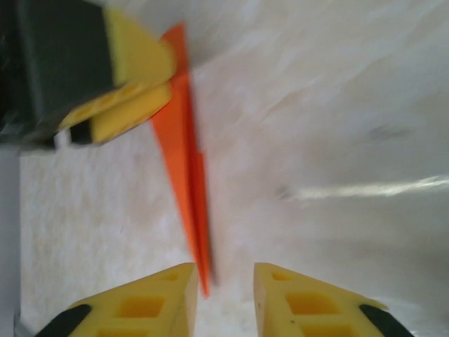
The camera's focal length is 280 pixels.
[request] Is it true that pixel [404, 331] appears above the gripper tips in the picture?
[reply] no
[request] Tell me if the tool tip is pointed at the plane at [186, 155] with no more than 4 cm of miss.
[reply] yes
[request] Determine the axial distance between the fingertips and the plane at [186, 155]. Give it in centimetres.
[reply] 10.7 cm
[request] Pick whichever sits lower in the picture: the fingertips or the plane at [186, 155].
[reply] the fingertips
